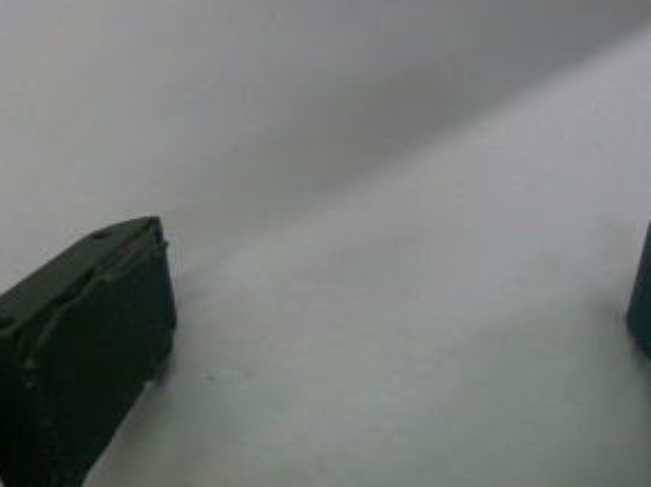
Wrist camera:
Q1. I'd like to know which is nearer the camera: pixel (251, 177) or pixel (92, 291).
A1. Pixel (92, 291).

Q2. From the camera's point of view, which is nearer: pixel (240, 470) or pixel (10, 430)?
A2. Pixel (10, 430).

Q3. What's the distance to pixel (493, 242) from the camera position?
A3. 0.093 meters.

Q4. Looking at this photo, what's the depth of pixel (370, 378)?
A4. 0.086 meters.

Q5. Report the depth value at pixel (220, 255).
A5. 0.095 meters.

